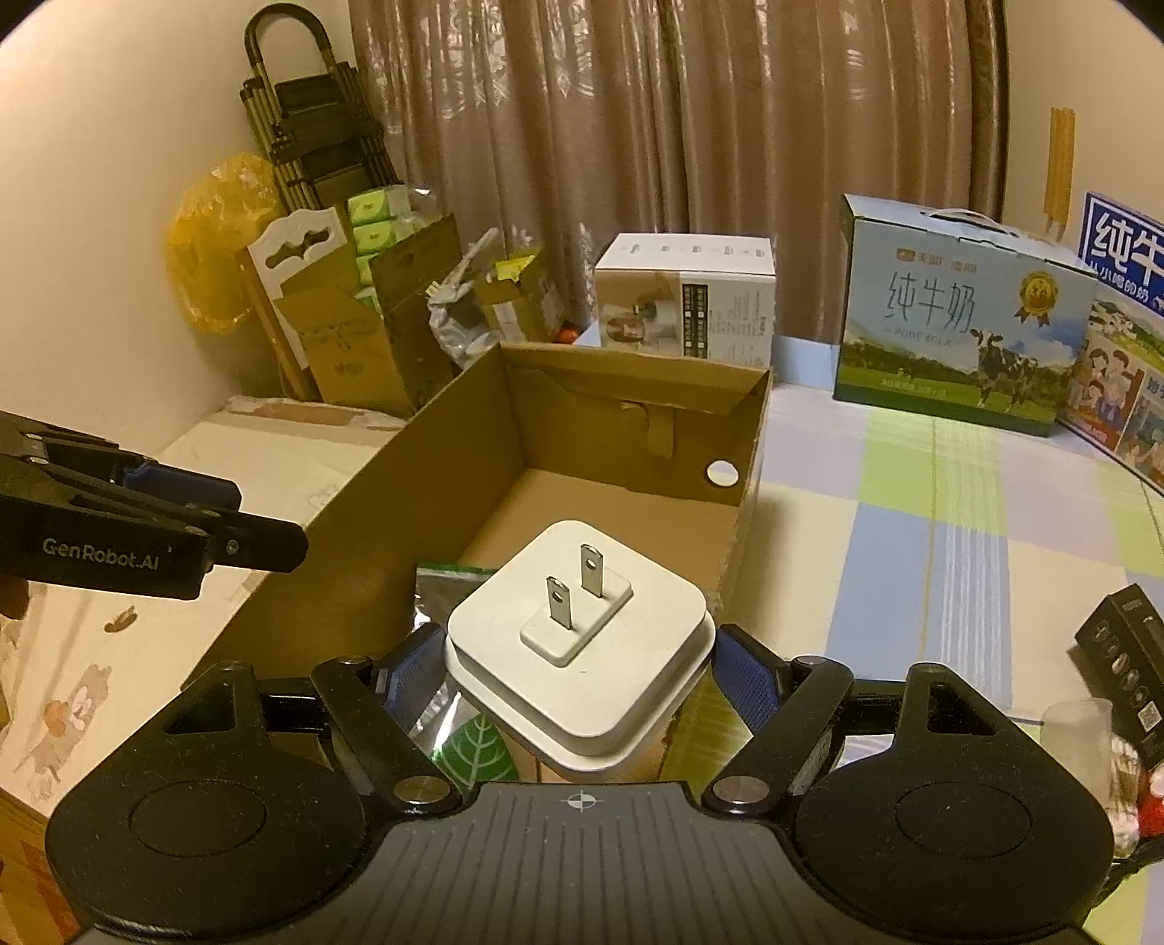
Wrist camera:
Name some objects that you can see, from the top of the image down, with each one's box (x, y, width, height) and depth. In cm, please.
- yellow plastic bag: [165, 153, 118, 181]; 98.5 cm
- green tissue pack: [348, 185, 64, 43]; 113.8 cm
- blue green milk carton box: [834, 195, 262, 240]; 40.4 cm
- open brown cardboard box: [275, 216, 186, 201]; 106.6 cm
- green tissue pack: [353, 220, 44, 36]; 119.7 cm
- white brown carton box: [594, 233, 182, 134]; 48.9 cm
- open brown cardboard box: [473, 249, 92, 93]; 104.3 cm
- open brown cardboard box: [202, 344, 567, 332]; 41.2 cm

